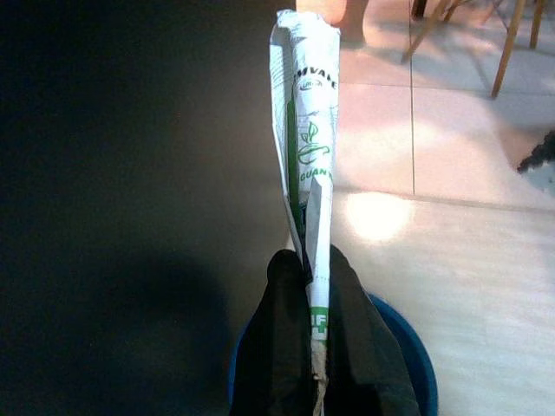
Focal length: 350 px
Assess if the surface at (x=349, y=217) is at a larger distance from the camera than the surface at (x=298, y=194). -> Yes
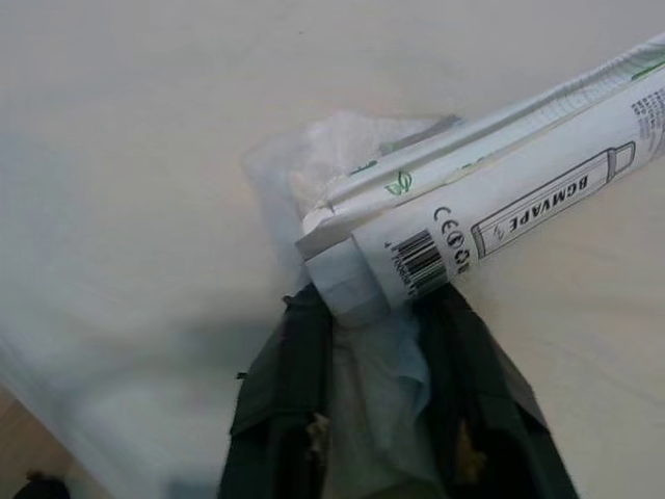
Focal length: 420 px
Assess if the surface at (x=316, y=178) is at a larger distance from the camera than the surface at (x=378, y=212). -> Yes
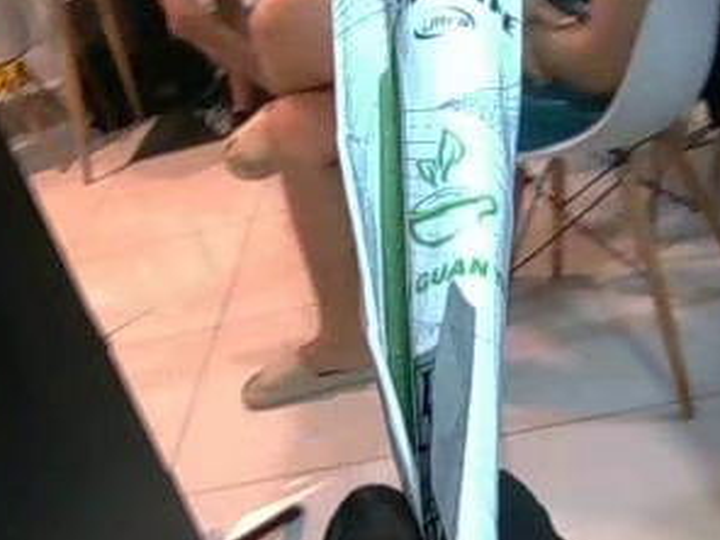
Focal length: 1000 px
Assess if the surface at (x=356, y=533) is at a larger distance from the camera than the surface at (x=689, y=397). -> No
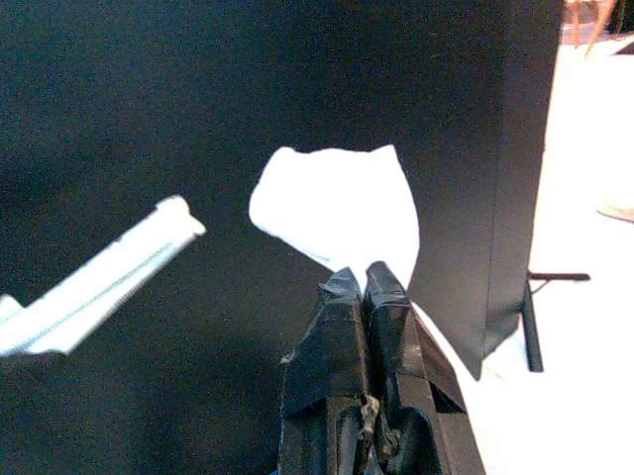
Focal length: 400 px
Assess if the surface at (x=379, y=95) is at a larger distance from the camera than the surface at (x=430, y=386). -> Yes
